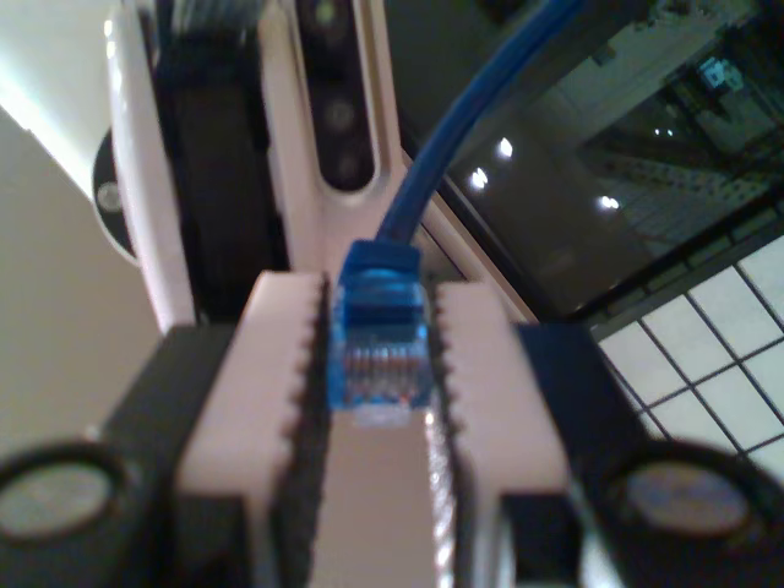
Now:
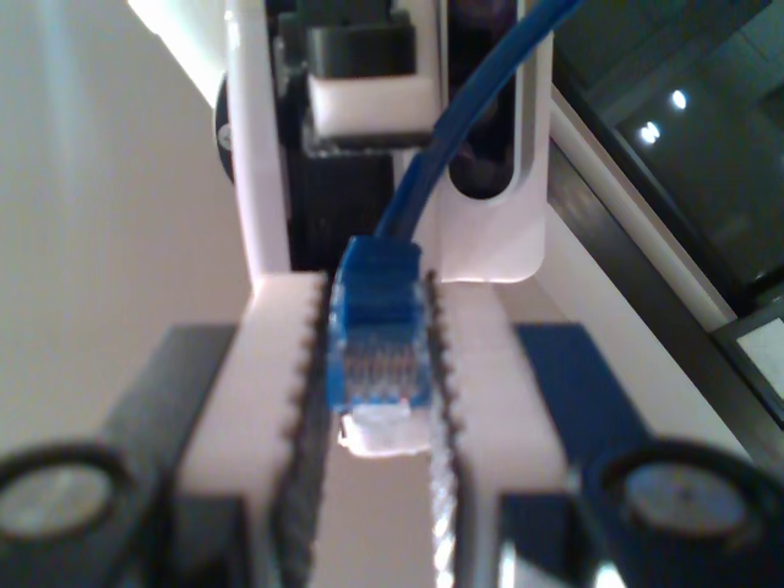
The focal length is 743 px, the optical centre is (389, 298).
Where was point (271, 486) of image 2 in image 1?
on the gripper
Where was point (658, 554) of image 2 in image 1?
on the gripper
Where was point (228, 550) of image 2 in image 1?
on the gripper
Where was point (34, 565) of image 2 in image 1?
on the gripper
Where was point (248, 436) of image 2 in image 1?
on the gripper
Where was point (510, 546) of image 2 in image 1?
on the gripper
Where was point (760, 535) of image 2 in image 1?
on the gripper
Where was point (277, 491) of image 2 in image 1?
on the gripper
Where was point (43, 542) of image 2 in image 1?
on the gripper
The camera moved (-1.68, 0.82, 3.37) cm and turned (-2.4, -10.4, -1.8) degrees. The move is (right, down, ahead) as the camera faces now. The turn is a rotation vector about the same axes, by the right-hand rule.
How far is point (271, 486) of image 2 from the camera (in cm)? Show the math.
Same point in image 1: it moves with the camera, so can't triangulate
Estimated depth ≈ 7.2 cm
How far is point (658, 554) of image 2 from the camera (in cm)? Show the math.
Same point in image 1: it moves with the camera, so can't triangulate
Estimated depth ≈ 5.8 cm
